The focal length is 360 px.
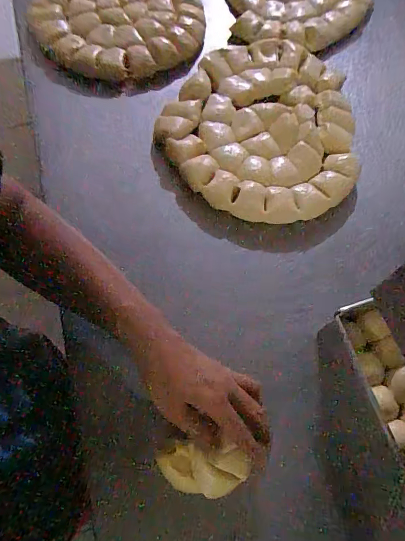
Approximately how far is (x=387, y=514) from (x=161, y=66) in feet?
2.054

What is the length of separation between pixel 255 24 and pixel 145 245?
412 mm

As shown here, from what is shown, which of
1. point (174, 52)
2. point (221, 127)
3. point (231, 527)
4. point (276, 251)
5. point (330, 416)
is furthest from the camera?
point (174, 52)

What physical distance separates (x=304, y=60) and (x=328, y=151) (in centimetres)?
16.1

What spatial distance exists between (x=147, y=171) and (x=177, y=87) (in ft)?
0.480

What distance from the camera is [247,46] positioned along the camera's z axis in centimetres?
57.2

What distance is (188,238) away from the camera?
45.4 centimetres

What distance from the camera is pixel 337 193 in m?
0.459

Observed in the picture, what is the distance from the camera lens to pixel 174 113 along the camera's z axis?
1.650 ft

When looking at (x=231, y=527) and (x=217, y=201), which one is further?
(x=217, y=201)

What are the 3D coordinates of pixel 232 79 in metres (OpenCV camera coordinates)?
(0.044, -0.277, 0.540)

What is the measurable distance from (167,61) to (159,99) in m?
0.082

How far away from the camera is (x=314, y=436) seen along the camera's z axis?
0.336 meters

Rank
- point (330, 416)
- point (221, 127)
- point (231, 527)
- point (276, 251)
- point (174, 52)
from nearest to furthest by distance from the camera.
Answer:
point (231, 527)
point (330, 416)
point (276, 251)
point (221, 127)
point (174, 52)

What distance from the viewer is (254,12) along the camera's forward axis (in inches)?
24.27

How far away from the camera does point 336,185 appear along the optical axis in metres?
0.462

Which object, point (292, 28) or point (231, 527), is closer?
point (231, 527)

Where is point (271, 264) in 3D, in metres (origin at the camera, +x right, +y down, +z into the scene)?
(0.084, -0.007, 0.434)

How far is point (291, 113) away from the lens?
19.42 inches

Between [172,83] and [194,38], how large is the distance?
102 millimetres

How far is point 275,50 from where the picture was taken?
0.562 m

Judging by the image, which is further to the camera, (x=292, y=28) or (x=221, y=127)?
(x=292, y=28)

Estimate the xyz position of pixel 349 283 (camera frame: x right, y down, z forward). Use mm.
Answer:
(175, 16, 422)
